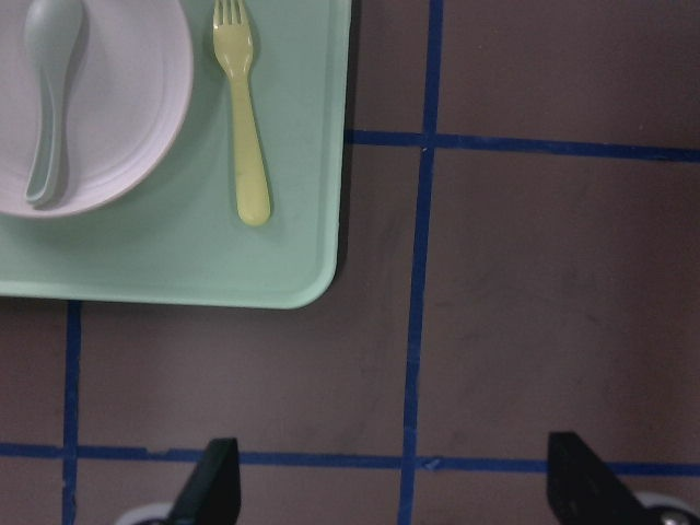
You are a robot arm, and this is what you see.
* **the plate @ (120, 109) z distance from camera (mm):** 348
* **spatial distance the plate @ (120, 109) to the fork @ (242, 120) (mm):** 83
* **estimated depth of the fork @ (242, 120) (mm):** 351
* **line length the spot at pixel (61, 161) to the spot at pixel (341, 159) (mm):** 193
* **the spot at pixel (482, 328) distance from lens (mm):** 373
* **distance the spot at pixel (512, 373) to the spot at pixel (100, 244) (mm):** 311
